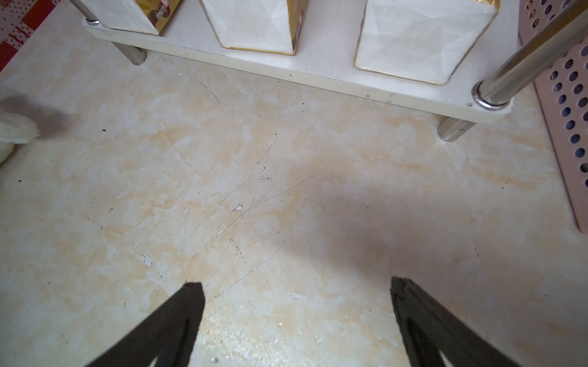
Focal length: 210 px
**Question:** Which is farther out, the spot at pixel [445, 263] or the spot at pixel [107, 144]?
**Answer:** The spot at pixel [107, 144].

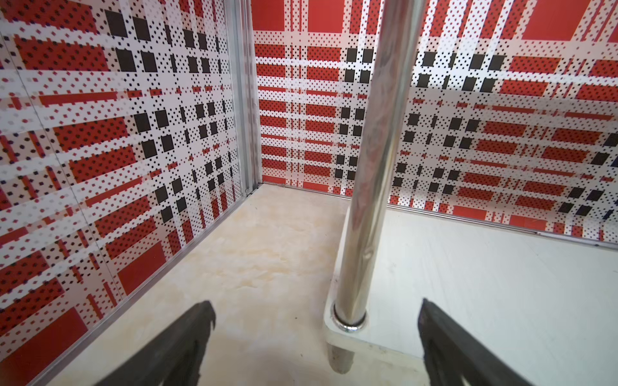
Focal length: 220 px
**Question:** Which is farther out, the spot at pixel [457, 154] or the spot at pixel [285, 310]?
**Answer:** The spot at pixel [457, 154].

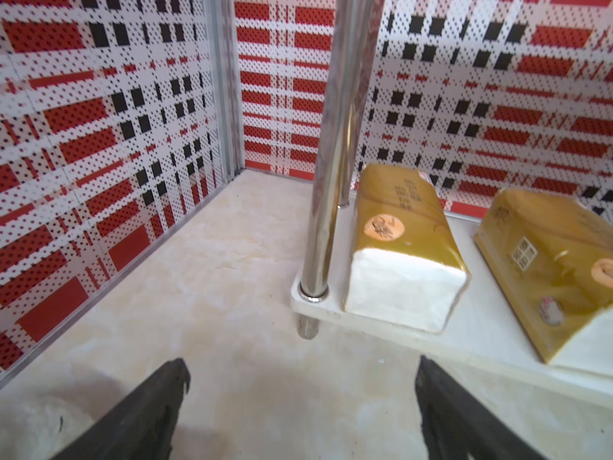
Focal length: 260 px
**Question:** Which is farther out, the spot at pixel [134, 357] or the spot at pixel [408, 230]?
**Answer:** The spot at pixel [134, 357].

